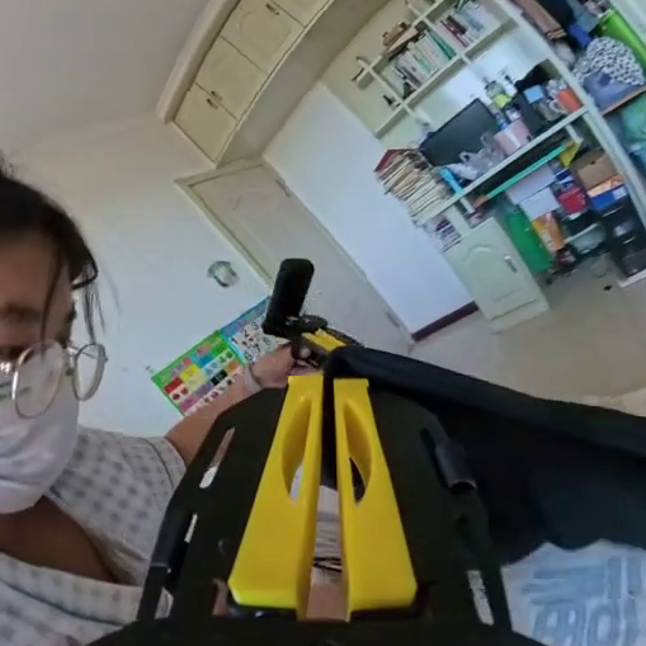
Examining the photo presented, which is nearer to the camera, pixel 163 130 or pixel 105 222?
pixel 105 222

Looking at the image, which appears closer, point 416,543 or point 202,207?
point 416,543

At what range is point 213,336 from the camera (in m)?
1.864

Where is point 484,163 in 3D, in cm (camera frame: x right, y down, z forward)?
(80.6, -84.3, 165.1)

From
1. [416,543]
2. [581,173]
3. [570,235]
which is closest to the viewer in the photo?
[416,543]

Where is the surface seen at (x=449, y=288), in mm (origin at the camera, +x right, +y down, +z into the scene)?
(927, -272, 2537)

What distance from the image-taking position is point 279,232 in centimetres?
249.4

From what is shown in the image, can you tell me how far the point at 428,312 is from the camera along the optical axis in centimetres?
274.6

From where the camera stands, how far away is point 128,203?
1.872 meters

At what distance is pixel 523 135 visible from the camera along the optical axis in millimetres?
1454

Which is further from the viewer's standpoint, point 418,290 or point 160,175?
point 418,290

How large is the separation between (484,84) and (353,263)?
159.6cm

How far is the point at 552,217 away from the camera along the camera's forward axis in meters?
1.711

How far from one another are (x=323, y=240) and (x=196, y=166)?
1067 mm

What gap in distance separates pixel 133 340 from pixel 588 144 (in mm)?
2383

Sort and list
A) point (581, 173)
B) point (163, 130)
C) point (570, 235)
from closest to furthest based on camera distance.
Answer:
point (581, 173) → point (570, 235) → point (163, 130)

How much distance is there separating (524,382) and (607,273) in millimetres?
849

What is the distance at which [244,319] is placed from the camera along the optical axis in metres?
2.024

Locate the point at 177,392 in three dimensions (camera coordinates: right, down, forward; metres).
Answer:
(-0.717, 0.321, 1.631)

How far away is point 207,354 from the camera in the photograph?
1.803 meters

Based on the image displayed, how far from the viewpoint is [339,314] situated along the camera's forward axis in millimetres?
2551

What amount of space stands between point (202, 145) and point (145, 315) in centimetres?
139.1

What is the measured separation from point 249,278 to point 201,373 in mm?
701
